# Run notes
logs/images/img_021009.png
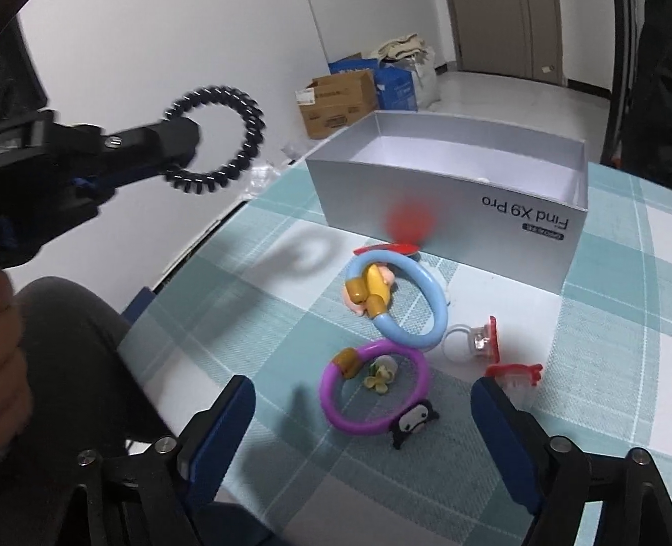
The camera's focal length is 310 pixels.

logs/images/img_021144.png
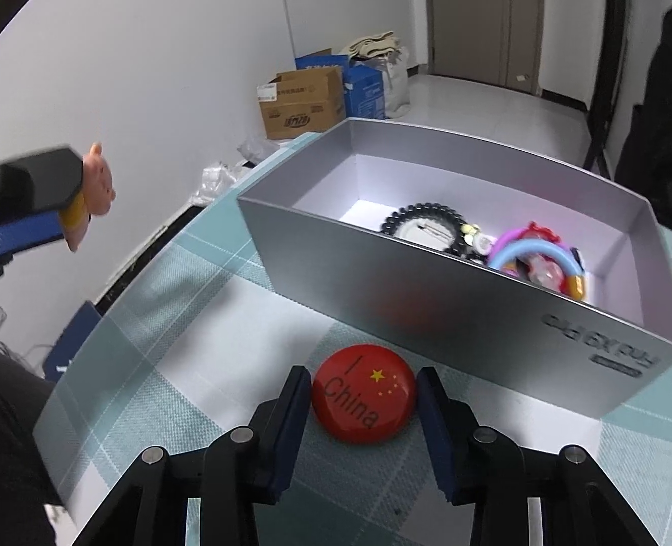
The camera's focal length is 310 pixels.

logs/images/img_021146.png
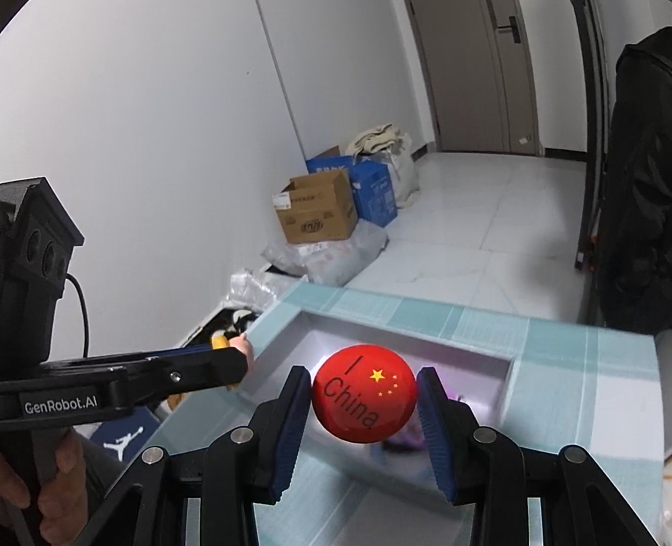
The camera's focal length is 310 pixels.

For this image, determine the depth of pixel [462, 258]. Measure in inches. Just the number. 42.6
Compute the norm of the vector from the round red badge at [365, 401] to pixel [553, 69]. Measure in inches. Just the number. 94.1
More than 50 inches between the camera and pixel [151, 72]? no
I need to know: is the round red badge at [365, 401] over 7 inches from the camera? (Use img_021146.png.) no
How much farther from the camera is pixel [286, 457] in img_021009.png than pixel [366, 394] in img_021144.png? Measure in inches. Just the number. 0.9
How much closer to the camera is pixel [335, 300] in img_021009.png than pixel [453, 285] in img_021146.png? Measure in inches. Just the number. 30.6
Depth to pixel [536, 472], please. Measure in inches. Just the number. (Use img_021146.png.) 2.2
